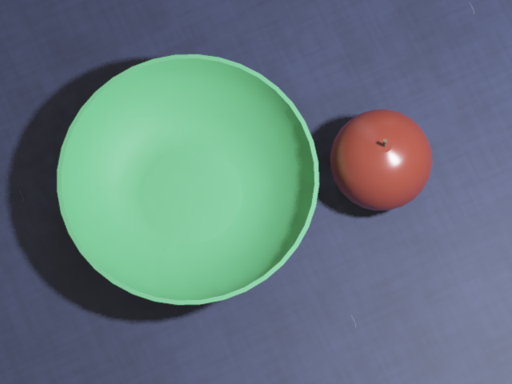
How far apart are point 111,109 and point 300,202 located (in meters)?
0.149

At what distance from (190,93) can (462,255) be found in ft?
0.733

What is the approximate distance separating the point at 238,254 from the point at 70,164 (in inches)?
5.22

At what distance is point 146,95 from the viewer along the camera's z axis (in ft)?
3.869

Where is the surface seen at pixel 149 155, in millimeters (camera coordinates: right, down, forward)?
(-76, -26, 1186)

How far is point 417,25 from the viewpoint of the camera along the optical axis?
3.996ft

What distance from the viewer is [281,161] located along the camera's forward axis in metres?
1.171

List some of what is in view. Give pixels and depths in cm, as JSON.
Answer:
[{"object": "bowl", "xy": [188, 179], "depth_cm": 118.1}]

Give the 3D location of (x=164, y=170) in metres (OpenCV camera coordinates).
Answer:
(-0.065, -0.015, 1.183)

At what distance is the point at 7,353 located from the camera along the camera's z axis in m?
1.149

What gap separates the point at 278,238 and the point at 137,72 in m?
0.153

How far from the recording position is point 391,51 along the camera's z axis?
1.212m

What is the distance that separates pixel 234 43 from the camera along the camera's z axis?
1214 mm

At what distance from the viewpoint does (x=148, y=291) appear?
112.6 centimetres

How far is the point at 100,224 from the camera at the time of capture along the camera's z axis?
1.159 m
